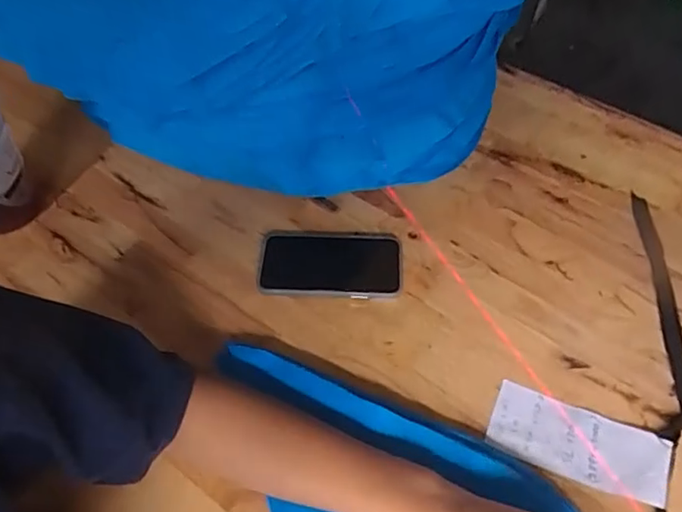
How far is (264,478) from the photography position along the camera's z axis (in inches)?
16.61

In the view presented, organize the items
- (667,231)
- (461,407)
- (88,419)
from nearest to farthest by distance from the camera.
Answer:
(88,419) < (461,407) < (667,231)

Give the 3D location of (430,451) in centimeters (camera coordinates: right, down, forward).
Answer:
(7.1, 15.4, 44.4)

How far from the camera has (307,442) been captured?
418 millimetres

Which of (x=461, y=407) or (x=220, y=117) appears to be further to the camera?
(x=220, y=117)

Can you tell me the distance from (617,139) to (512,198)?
6.80 inches

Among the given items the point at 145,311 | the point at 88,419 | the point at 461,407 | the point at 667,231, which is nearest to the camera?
the point at 88,419

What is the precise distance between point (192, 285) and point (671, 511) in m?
0.460

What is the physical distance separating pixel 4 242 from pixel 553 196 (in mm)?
609

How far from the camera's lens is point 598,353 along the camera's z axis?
1.737 feet

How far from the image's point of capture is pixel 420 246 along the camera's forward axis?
598 millimetres

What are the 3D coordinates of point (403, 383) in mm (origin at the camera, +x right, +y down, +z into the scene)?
(57, 116, 514)

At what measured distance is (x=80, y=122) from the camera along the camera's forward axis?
67.8 centimetres

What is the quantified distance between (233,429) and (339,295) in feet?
0.587

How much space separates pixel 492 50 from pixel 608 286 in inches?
11.57

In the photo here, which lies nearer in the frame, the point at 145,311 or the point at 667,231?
the point at 145,311

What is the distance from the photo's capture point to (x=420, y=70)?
1.957 ft

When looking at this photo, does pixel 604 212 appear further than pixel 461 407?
Yes

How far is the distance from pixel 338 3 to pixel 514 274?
12.23 inches

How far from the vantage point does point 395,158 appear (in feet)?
1.982

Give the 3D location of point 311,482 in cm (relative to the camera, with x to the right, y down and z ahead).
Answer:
(-2.2, 16.7, 41.4)

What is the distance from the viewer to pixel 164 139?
0.604 metres

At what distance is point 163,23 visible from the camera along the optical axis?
0.459 m
